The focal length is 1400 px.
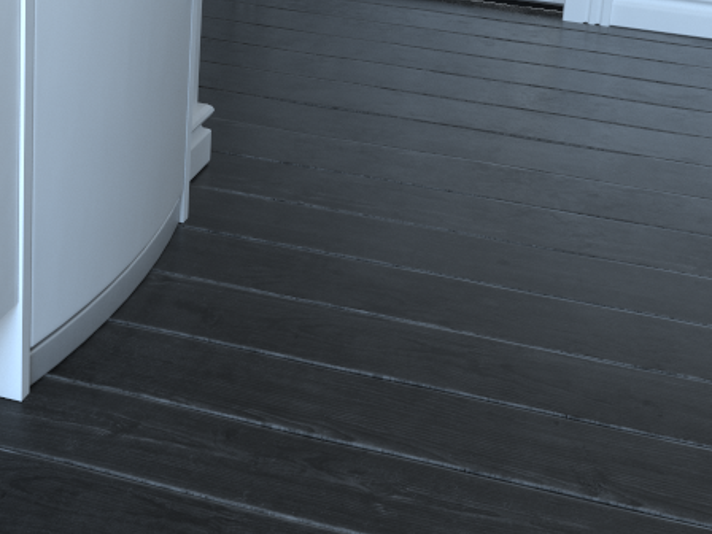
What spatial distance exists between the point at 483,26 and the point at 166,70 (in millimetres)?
1683

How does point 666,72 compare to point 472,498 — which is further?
point 666,72

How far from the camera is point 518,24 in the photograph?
144 inches

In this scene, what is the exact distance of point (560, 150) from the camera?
2.85 metres

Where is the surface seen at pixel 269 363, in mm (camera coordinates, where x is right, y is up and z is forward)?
(-122, -131, 1998)

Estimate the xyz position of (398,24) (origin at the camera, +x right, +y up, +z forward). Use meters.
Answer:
(0.11, 0.62, 3.58)

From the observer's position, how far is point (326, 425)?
6.14 ft

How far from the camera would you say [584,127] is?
2.97 metres

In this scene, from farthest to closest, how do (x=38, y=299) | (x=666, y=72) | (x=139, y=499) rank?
(x=666, y=72) > (x=38, y=299) > (x=139, y=499)

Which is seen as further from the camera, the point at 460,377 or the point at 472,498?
the point at 460,377

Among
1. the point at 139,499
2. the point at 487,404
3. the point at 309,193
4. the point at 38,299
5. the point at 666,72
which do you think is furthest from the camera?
the point at 666,72

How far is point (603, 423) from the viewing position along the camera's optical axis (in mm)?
1939

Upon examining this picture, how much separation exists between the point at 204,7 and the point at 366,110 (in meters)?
0.82

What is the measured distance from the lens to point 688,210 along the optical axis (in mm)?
2618

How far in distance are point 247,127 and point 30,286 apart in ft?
3.52

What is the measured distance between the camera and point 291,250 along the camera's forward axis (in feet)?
7.64

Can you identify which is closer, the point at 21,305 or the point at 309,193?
the point at 21,305

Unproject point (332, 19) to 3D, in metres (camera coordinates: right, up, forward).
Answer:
(-0.06, 0.63, 3.58)

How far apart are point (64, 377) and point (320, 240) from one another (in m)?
0.59

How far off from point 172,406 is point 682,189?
1.24 meters

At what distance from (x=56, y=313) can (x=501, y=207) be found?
0.96m

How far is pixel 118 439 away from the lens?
180 cm

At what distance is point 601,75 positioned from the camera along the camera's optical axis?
10.9 feet
